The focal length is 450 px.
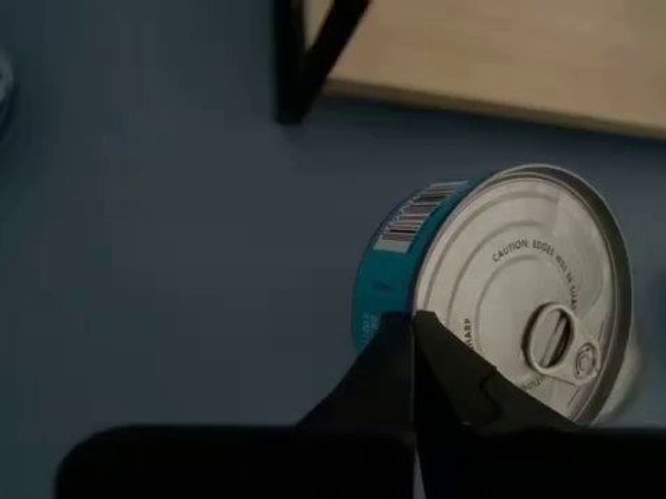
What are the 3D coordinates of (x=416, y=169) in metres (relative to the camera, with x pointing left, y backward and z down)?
(-0.043, -0.227, -0.040)

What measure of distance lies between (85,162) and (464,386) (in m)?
0.17

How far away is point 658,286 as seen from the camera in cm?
27.4

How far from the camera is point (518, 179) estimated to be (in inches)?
5.00

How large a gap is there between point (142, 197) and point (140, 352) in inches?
2.35

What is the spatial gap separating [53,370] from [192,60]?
13.4cm

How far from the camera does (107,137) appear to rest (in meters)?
0.18

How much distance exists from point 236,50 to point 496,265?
15.2cm

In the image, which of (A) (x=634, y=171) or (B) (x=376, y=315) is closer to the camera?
(B) (x=376, y=315)

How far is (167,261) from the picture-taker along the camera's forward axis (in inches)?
7.10

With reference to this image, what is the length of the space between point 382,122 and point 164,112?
0.10 metres

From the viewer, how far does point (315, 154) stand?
0.687ft

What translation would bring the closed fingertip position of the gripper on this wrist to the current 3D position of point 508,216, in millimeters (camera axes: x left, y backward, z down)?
(-33, -18, -29)

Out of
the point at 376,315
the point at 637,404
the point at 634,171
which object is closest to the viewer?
the point at 376,315

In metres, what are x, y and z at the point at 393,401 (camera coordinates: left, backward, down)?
(-0.009, -0.063, 0.021)

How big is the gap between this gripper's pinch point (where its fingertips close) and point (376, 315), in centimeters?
1.1

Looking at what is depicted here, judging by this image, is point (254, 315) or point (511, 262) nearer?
point (511, 262)

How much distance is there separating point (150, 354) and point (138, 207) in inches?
2.23

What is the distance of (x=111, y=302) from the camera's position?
0.17m

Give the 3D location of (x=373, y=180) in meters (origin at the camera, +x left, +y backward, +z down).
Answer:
(-0.020, -0.217, -0.033)

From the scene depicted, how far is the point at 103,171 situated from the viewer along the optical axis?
179 millimetres

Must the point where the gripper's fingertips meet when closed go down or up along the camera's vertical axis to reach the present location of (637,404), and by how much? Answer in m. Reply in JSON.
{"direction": "down", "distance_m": 0.071}

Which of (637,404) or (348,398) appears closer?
(348,398)

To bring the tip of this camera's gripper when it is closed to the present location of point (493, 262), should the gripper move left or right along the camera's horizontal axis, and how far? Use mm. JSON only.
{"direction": "right", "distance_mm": 28}

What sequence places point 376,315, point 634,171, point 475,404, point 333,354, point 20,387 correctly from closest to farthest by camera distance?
1. point 475,404
2. point 376,315
3. point 20,387
4. point 333,354
5. point 634,171

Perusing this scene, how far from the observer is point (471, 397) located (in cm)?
6.4

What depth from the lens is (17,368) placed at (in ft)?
0.52
